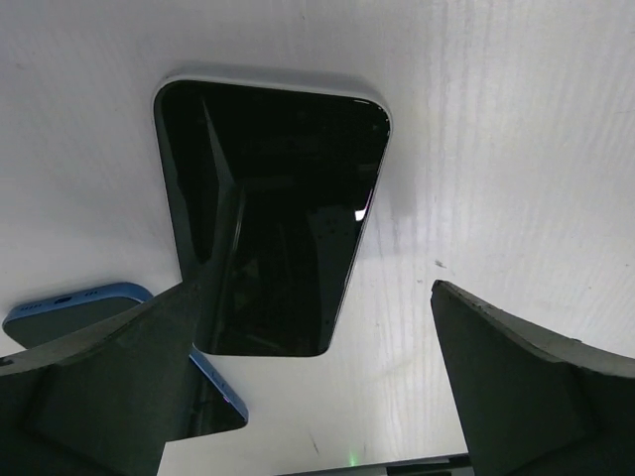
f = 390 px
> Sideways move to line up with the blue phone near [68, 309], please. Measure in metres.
Left 0.108 m
